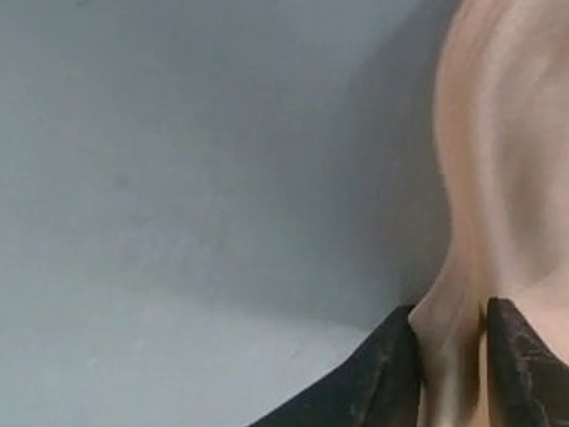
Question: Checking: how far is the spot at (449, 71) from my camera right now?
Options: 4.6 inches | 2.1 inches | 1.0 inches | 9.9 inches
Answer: 4.6 inches

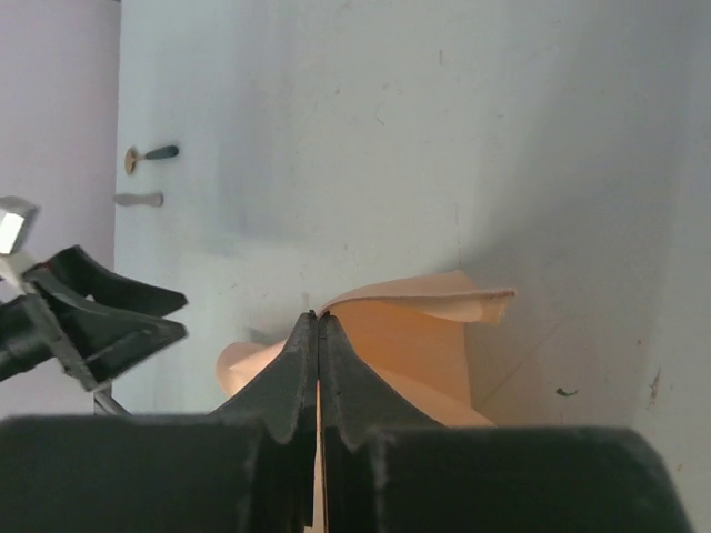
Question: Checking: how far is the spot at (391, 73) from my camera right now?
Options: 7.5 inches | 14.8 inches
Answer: 14.8 inches

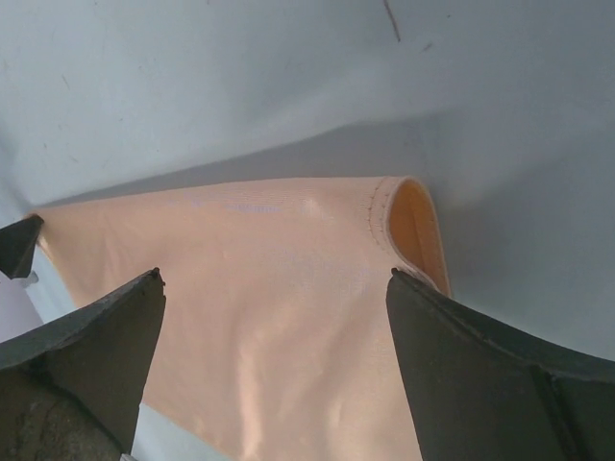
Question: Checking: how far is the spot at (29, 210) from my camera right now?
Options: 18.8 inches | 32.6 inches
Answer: 18.8 inches

